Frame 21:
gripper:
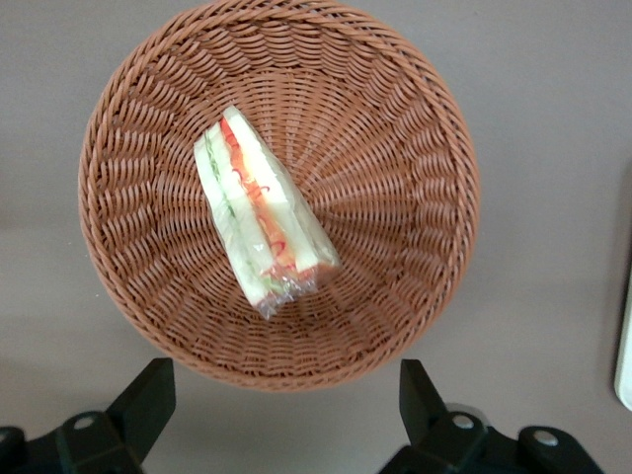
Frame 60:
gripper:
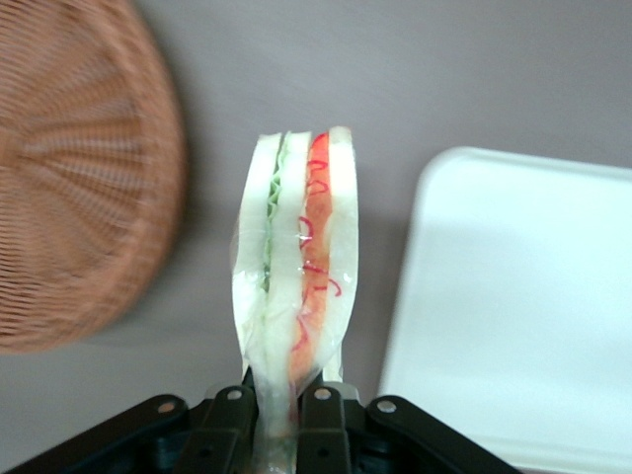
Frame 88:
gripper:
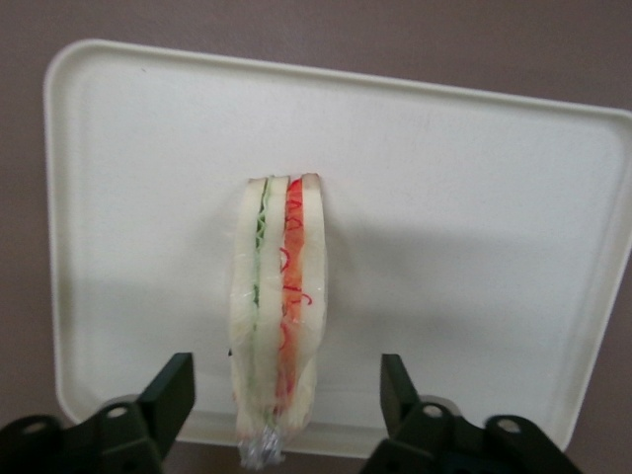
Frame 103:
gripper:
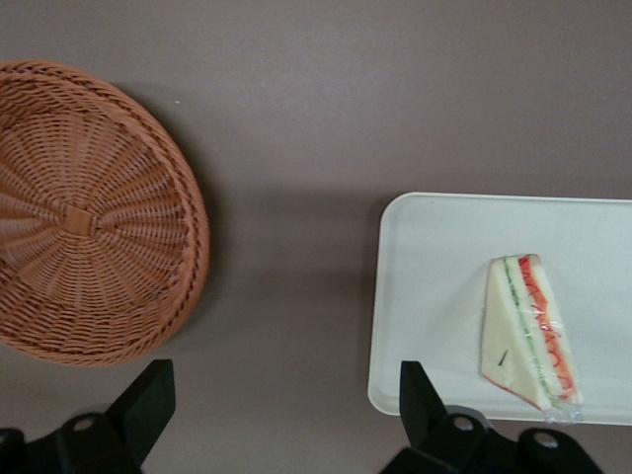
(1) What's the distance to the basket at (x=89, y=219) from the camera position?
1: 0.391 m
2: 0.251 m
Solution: 1
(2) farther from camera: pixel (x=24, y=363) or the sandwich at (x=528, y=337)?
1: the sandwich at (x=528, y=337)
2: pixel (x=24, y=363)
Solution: 2
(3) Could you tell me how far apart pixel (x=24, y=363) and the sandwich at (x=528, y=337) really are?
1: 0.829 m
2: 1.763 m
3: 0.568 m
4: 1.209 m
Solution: 3
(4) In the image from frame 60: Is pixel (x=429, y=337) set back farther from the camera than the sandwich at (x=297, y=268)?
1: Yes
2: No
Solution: 1
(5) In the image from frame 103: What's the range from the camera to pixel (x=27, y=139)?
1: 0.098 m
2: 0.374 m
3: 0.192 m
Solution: 2
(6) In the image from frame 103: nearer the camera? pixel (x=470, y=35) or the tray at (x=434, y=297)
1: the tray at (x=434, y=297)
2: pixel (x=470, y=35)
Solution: 2
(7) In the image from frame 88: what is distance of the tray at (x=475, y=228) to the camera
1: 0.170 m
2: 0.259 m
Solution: 2
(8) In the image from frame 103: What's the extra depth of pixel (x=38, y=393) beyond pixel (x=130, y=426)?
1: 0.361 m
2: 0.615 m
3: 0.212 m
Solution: 1
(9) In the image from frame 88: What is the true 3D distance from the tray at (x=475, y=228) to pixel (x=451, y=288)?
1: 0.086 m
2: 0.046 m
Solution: 2
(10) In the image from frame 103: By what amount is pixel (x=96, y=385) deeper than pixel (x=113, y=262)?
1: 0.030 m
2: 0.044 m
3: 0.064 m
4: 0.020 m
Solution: 3
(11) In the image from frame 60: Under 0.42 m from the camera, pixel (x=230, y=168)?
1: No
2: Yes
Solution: 2
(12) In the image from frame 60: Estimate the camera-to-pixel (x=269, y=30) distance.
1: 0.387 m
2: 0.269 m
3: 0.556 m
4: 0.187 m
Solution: 2
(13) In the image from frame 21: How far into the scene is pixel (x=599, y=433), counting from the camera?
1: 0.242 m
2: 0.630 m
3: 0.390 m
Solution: 3
